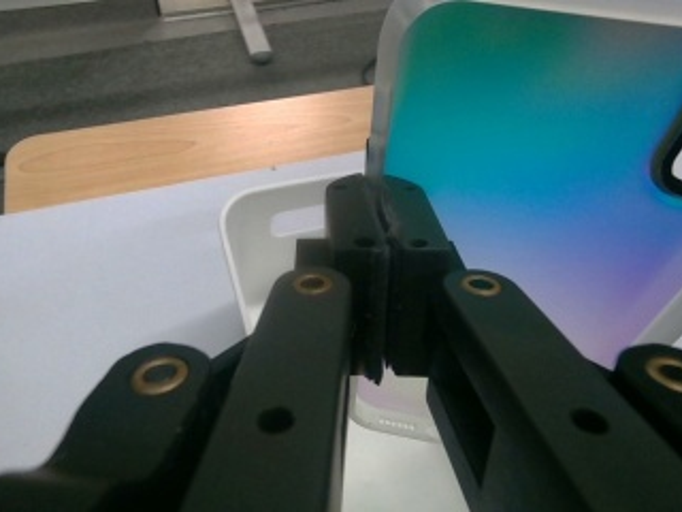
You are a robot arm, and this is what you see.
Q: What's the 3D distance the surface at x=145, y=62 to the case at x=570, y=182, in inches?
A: About 58.4 in.
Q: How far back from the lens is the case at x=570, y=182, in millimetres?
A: It's roughly 120 mm from the lens.
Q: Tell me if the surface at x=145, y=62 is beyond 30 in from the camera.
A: yes
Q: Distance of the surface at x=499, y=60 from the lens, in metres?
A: Roughly 0.101 m from the viewpoint.
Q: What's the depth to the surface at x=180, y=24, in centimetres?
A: Maybe 146.5 cm.
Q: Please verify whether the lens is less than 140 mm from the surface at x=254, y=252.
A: no
